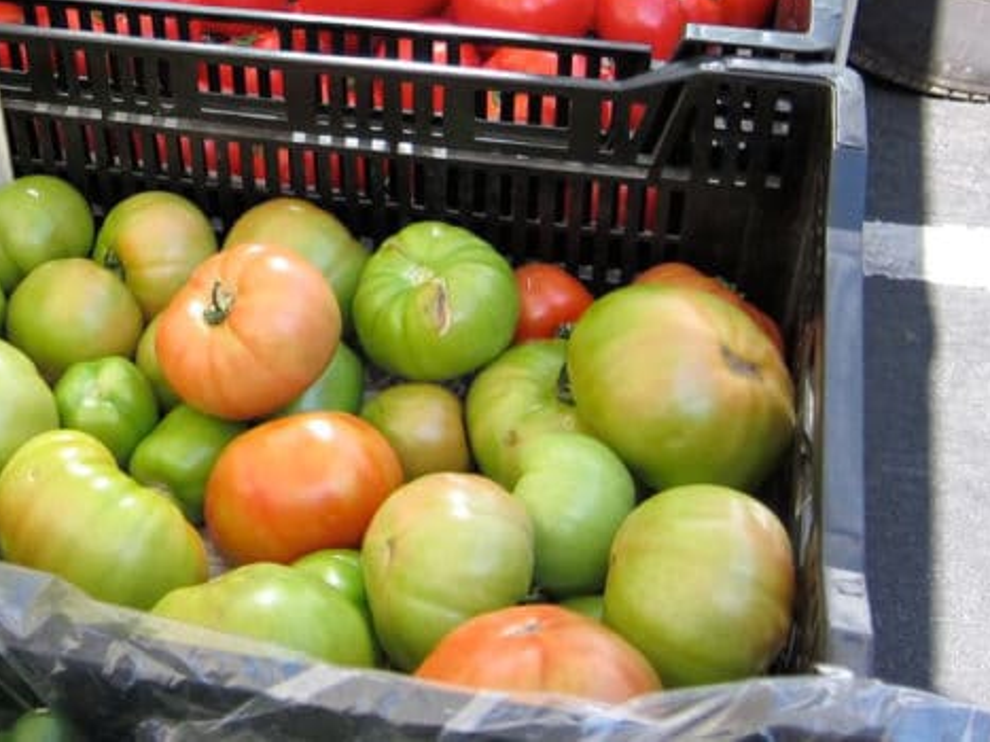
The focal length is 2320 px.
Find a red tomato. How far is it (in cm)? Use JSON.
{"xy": [541, 656], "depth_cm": 89.6}
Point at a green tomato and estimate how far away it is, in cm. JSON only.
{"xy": [681, 386], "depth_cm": 101.7}
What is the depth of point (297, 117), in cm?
115.0
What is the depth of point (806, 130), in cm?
107.8
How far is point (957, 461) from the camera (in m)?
1.489
